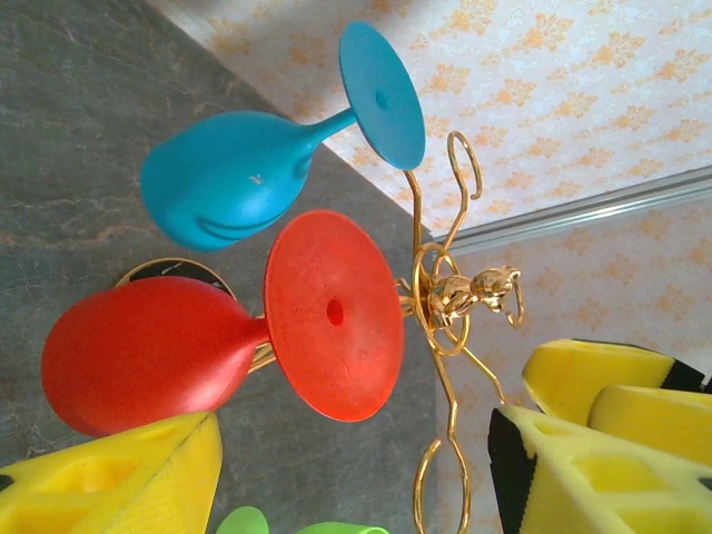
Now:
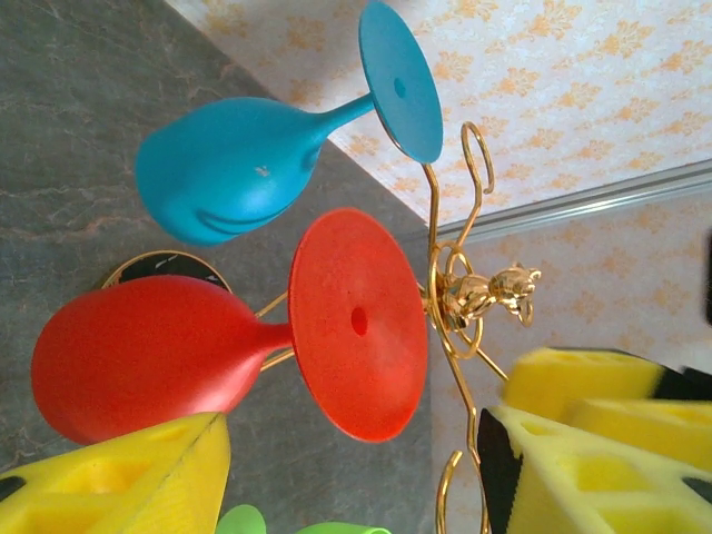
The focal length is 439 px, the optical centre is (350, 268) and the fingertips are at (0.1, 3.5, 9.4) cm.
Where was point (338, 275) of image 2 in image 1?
[314, 270]
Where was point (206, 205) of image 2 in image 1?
[205, 212]
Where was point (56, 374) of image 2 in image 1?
[62, 373]
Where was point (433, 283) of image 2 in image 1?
[416, 282]
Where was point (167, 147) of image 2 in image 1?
[169, 159]
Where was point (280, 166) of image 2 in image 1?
[273, 174]
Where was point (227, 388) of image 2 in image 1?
[218, 383]
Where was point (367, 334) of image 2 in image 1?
[343, 324]
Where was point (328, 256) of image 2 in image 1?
[304, 252]
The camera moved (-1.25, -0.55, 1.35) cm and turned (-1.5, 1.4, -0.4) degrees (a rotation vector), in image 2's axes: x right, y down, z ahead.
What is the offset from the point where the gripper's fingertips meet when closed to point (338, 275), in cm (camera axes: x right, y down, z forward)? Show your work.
Match in image 1: (314, 270)
Lens distortion: small
With the camera's turn undone = (314, 270) rotated by (1.5, -1.4, 0.4) degrees = (303, 258)
Shift in x = 303 - 338 = -35 px
Pixels from centre = 303 - 350 = -47 px
Depth = (focal length · move right - pixels from centre · move ahead) / shift = (439 · (-1.25) - (-47) · 1.35) / (-35) = (-548.75 - (-63.45)) / (-35) = -485.3 / (-35) = 13.9 cm
Right of the camera = (x - centre x) · depth / focal length = (338 - 350) · 13.9 / 439 = -0.4 cm
Down from the camera = (y - centre y) · depth / focal length = (275 - 268) · 13.9 / 439 = 0.2 cm
Offset = (right, down, depth) - fingertips = (-0.4, 0.2, 13.9) - (0.1, 3.5, 9.4) = (-0.5, -3.3, 4.5) cm
Between the fingers? no
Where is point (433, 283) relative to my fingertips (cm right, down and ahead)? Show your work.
Match in image 1: (416, 282)
Lens distortion: small
With the camera's turn undone = (416, 282) rotated by (1.5, -1.4, 0.4) degrees = (405, 271)
Shift in x = 405 - 433 = -28 px
Pixels from centre = 405 - 350 = 55 px
Depth = (focal length · move right - pixels from centre · move ahead) / shift = (439 · (-1.25) - 55 · 1.35) / (-28) = (-548.75 - 74.25) / (-28) = -623 / (-28) = 22.2 cm
Right of the camera = (x - centre x) · depth / focal length = (433 - 350) · 22.2 / 439 = 4.2 cm
Down from the camera = (y - centre y) · depth / focal length = (283 - 268) · 22.2 / 439 = 0.8 cm
Offset = (right, down, depth) - fingertips = (4.2, 0.8, 22.2) - (0.1, 3.5, 9.4) = (4.1, -2.7, 12.8) cm
Between the fingers? no
